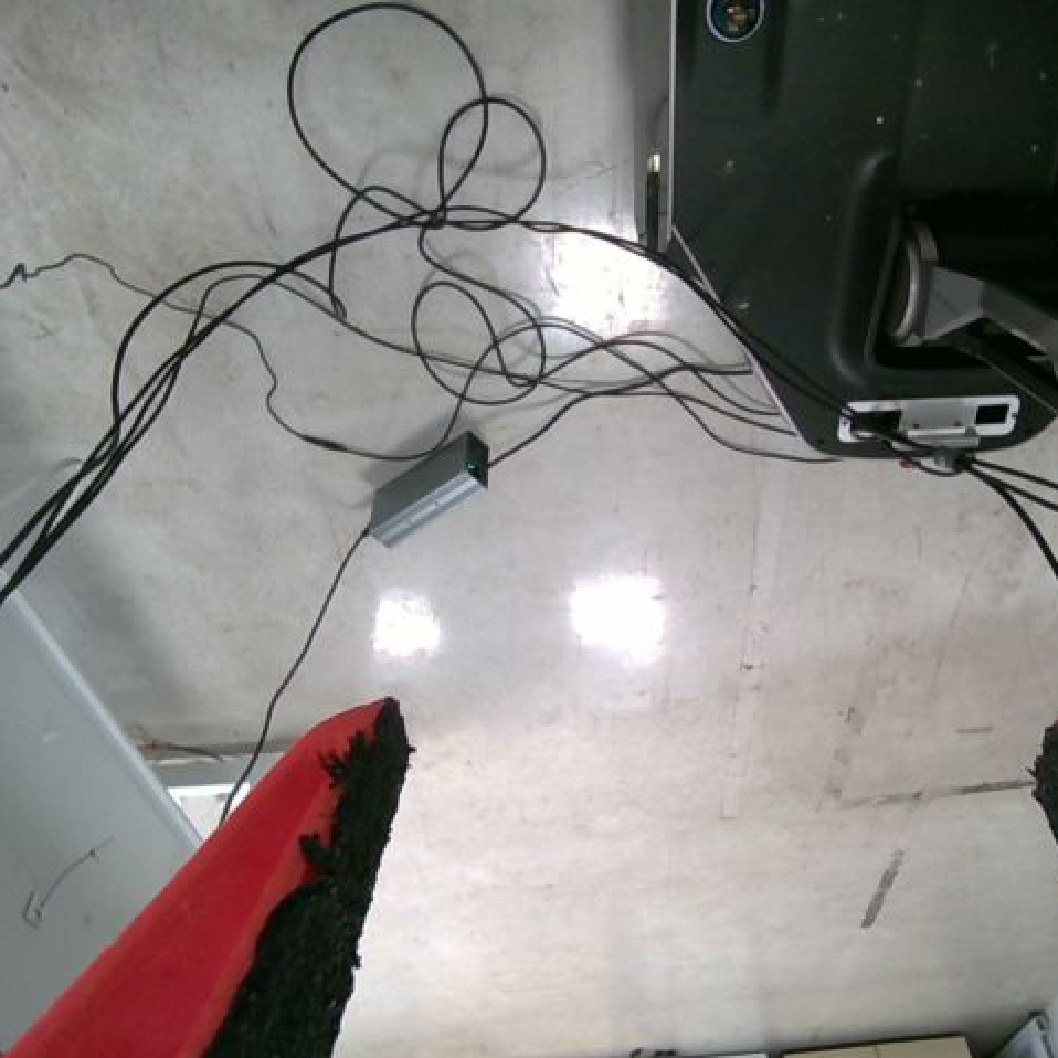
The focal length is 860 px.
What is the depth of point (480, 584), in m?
1.628
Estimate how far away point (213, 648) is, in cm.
169.9
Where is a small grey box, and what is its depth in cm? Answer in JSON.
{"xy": [449, 473], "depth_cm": 131.1}
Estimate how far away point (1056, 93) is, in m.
0.829
